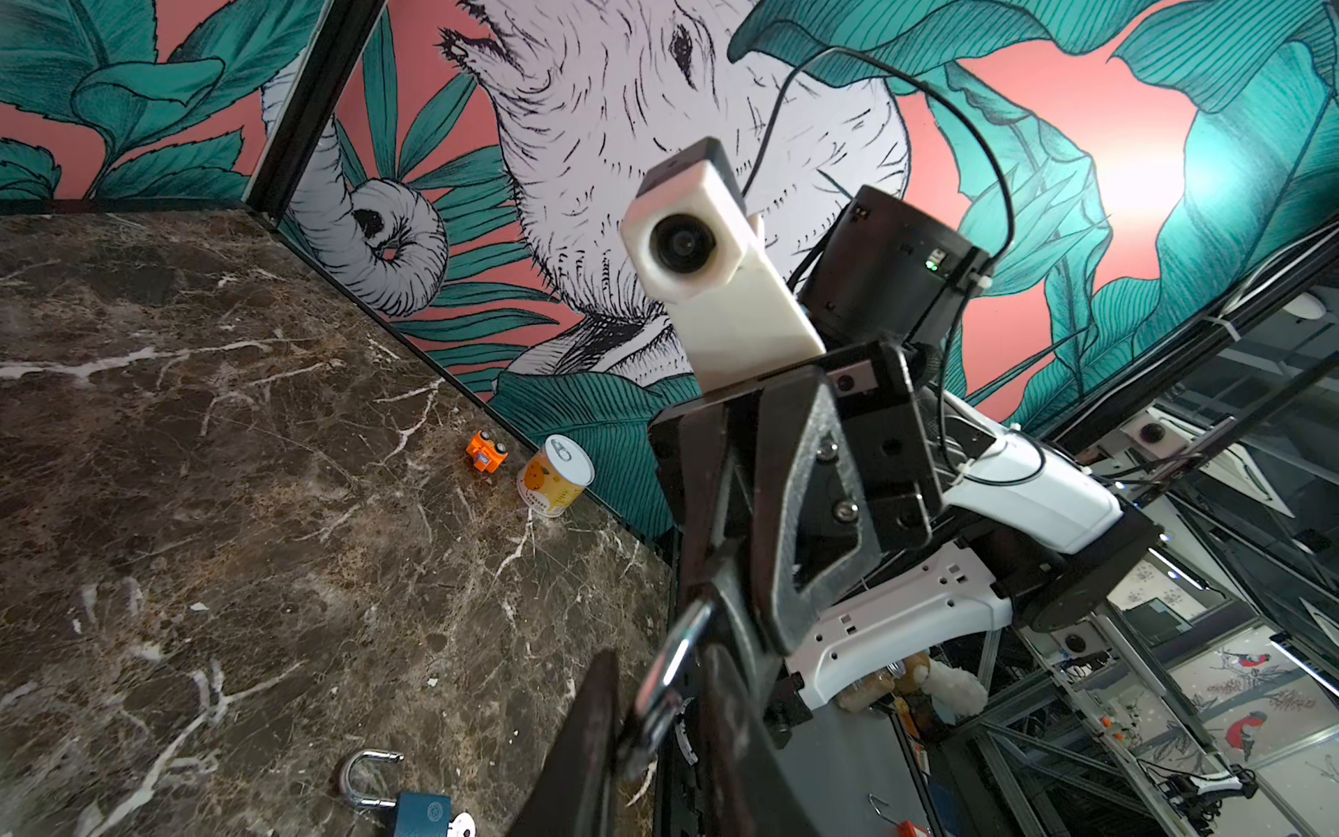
[INFO] estimated width of the can at pixel 555,478: 9 centimeters.
